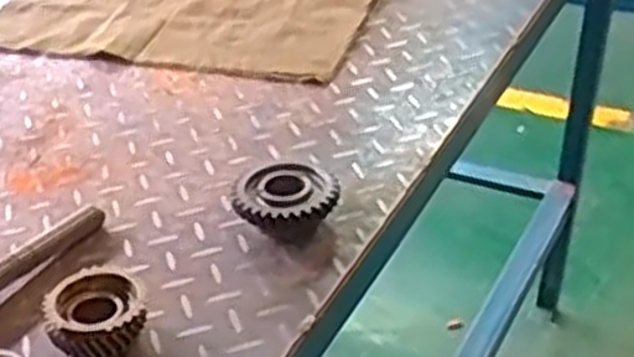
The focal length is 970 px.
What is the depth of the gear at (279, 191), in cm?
74.3
